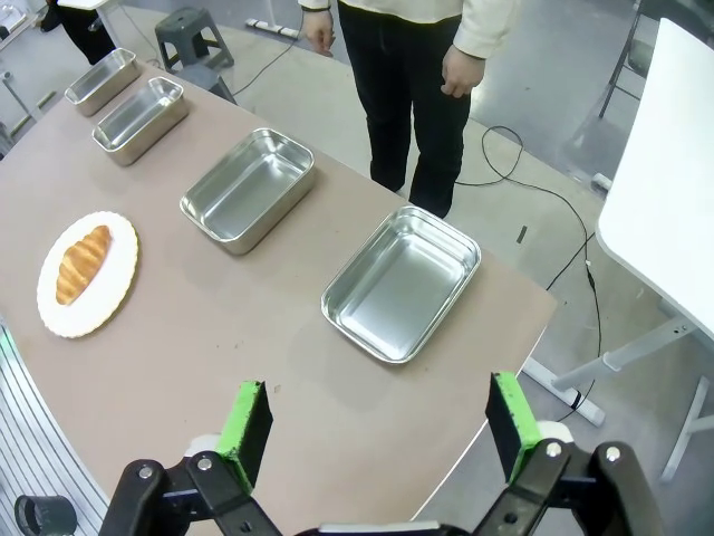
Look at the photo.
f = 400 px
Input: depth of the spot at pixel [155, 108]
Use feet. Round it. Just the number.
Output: 2
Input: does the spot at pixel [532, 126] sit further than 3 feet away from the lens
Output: yes
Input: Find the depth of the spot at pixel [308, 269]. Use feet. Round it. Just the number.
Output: 2
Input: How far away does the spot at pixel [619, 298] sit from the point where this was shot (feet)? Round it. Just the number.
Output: 5
